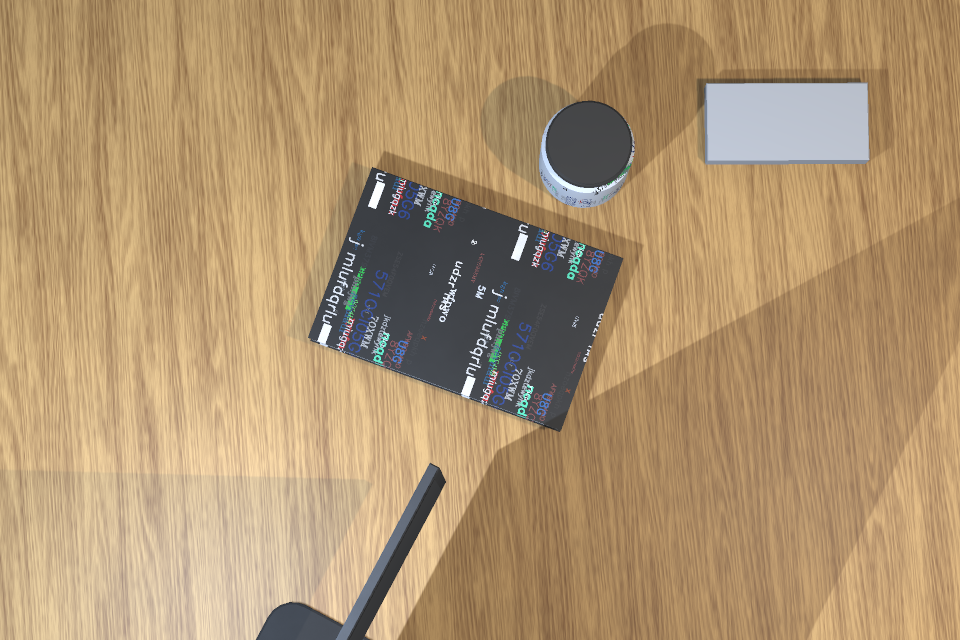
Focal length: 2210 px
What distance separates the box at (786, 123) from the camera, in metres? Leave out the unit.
2.05
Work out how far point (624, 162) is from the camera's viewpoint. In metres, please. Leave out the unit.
1.96
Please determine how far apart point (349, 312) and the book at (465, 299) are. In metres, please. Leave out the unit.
0.11
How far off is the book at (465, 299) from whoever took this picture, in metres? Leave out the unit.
2.03
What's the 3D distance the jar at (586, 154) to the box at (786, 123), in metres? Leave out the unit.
0.22
